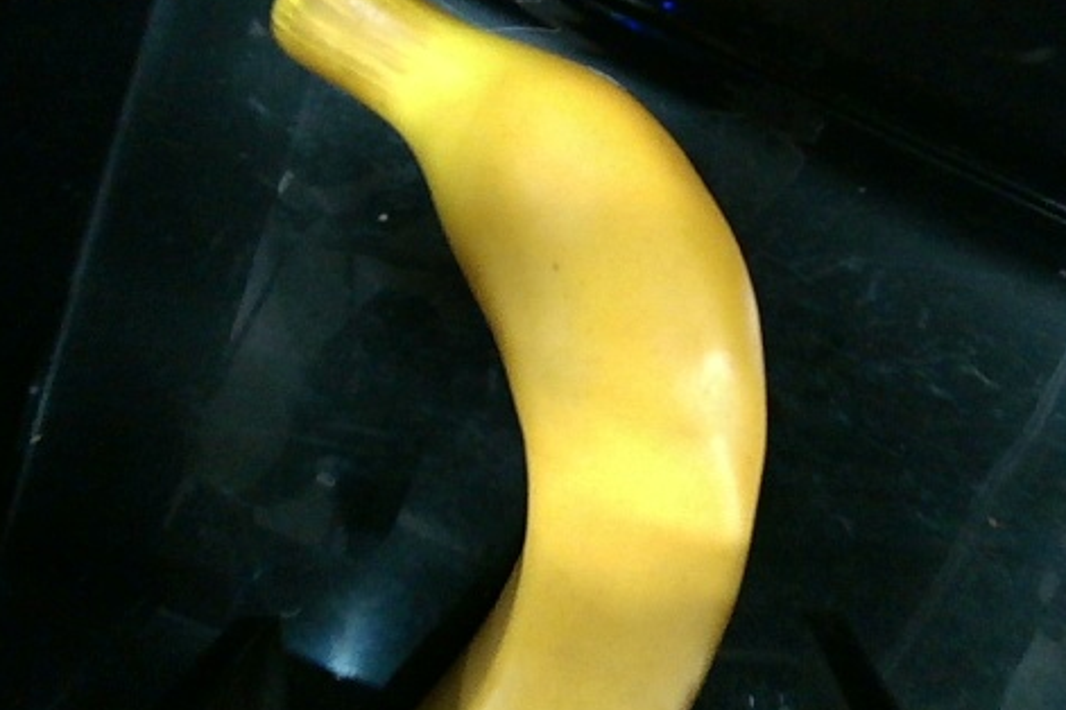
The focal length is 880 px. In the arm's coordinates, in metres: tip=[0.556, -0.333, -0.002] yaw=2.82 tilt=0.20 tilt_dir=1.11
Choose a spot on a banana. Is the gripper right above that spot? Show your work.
Banana: at (587, 234)
Spot straight below the gripper: (547, 632)
Offset right in the picture ≈ 0.011 m
Offset up in the picture ≈ 0.082 m
Picture right, in the arm's axes = (cos(yaw), sin(yaw)) = (cos(2.82), sin(2.82)) = (-0.949, 0.316)
Picture up, in the arm's axes = (-sin(yaw), cos(yaw)) = (-0.316, -0.949)
Move = offset right * picture right + offset up * picture up = 0.011 * (-0.949, 0.316) + 0.082 * (-0.316, -0.949) = (-0.036, -0.074) m
New position = tip + move = (0.556, -0.333) + (-0.036, -0.074) = (0.520, -0.407) m
Length of the move = sqrt((-0.036)^2 + (-0.074)^2) = 0.082 m
Lined up (within 0.02 m)? 0.082 >= 0.02, so no
